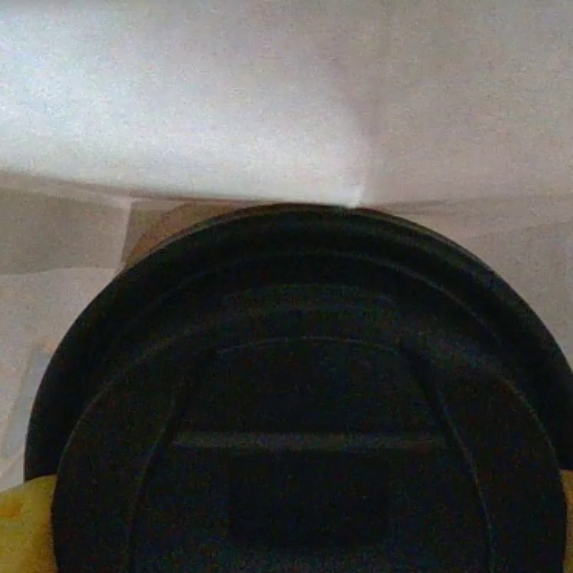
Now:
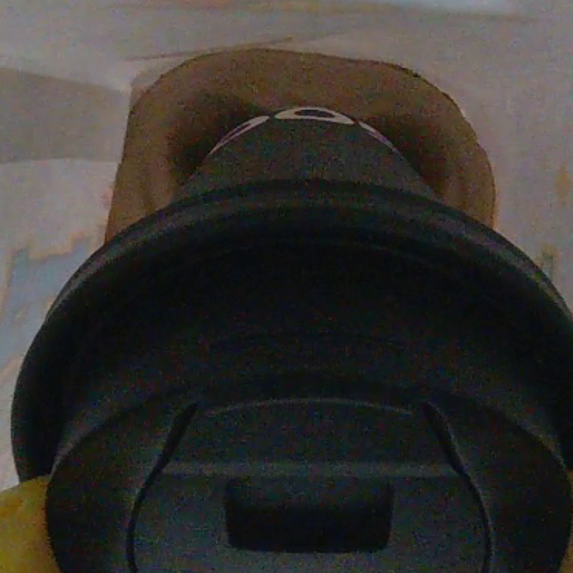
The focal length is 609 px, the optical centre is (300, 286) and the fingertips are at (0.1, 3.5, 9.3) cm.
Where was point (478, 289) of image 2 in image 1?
[460, 303]
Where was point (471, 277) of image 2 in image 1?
[454, 292]
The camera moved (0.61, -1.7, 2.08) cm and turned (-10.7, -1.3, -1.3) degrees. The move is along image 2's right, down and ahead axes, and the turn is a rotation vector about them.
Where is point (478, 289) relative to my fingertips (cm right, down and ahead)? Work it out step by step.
Match in image 1: (460, 303)
Lens distortion: small
With the camera's turn undone = (460, 303) rotated by (10.7, 1.3, 1.3) degrees = (478, 192)
Disparity in y = 192 − 289 = -97 px
Pixels from centre = 192 − 286 = -94 px
Depth = (focal length × move down − pixels from centre × move ahead) / disparity = (609 × (-1.7) − (-94) × 2.08) / (-97) = (-1035.3 − (-195.52)) / (-97) = -839.78 / (-97) = 8.7 cm
Right of the camera = (x − centre x) × depth / focal length = (478 − 300) × 8.7 / 609 = 2.5 cm
Down from the camera = (y − centre y) × depth / focal length = (289 − 286) × 8.7 / 609 = 0.0 cm
Offset = (right, down, depth) − fingertips = (2.5, 0.0, 8.7) − (0.1, 3.5, 9.3) = (2.4, -3.5, -0.6) cm
Between the fingers? no
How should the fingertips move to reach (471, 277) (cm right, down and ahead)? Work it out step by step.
Match in image 1: (454, 292)
Lens distortion: small
With the camera's turn undone = (454, 292) rotated by (10.7, 1.3, 1.3) degrees = (472, 181)
Disparity in y = 181 − 277 = -96 px
Pixels from centre = 181 − 286 = -105 px
Depth = (focal length × move down − pixels from centre × move ahead) / disparity = (609 × (-1.7) − (-105) × 2.08) / (-96) = (-1035.3 − (-218.4)) / (-96) = -816.9 / (-96) = 8.5 cm
Right of the camera = (x − centre x) × depth / focal length = (471 − 300) × 8.5 / 609 = 2.4 cm
Down from the camera = (y − centre y) × depth / focal length = (277 − 286) × 8.5 / 609 = -0.1 cm
Offset = (right, down, depth) − fingertips = (2.4, -0.1, 8.5) − (0.1, 3.5, 9.3) = (2.3, -3.6, -0.8) cm
Between the fingers? no
